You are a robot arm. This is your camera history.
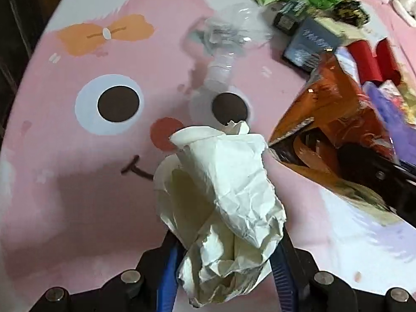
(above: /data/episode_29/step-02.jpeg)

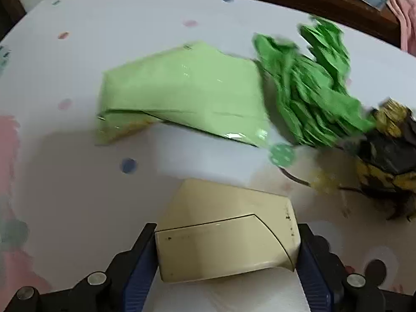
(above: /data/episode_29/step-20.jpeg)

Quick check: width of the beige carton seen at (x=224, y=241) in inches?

The beige carton seen at (x=224, y=241) has a width of 1.5 in.

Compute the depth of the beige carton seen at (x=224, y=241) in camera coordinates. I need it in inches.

The distance from the camera to the beige carton seen at (x=224, y=241) is 4.0 in.

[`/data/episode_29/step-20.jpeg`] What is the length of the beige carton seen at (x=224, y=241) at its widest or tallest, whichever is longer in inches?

Taking its longest dimension, the beige carton seen at (x=224, y=241) measures about 2.3 in.

